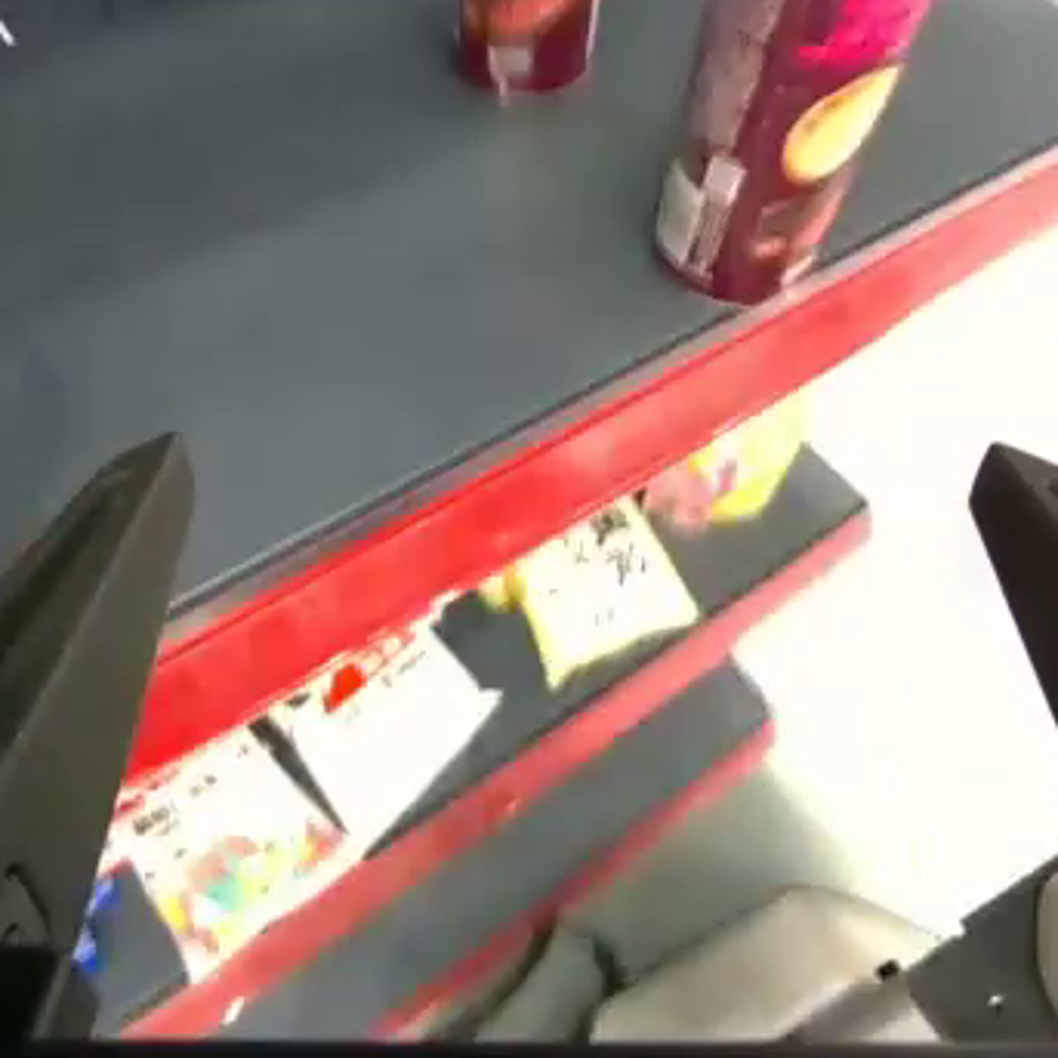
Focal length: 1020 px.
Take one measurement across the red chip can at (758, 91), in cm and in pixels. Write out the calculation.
Actual span ≈ 6.3 cm
Edges: (694, 65), (868, 137)
Span in pixels = √((868 - 694)² + (137 - 65)²) = 188 px
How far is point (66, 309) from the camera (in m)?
0.37
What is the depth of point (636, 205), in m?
0.42
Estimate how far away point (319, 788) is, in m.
0.68
